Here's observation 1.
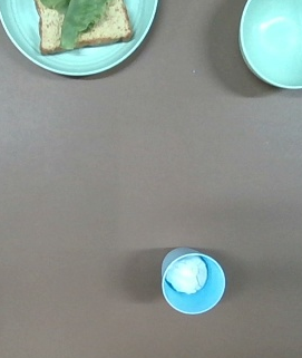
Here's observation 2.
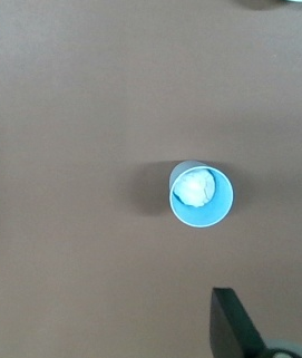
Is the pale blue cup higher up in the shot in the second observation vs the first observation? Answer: yes
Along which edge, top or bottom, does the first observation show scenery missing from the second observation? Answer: top
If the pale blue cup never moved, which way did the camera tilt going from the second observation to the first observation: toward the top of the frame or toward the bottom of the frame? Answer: toward the top of the frame
